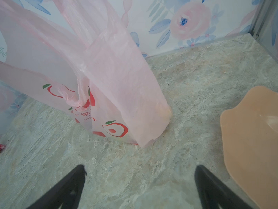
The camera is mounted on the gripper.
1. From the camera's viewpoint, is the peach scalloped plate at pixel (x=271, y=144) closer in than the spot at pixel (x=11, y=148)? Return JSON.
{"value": true}
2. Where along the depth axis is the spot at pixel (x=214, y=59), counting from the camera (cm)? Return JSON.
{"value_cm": 40.9}
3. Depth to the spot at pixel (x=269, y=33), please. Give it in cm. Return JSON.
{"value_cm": 40.8}
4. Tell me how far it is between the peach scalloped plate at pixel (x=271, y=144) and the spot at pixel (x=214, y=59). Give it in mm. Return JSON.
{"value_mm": 280}
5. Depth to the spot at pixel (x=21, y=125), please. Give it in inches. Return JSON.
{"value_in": 22.0}
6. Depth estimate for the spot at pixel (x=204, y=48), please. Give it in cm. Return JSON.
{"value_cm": 45.4}
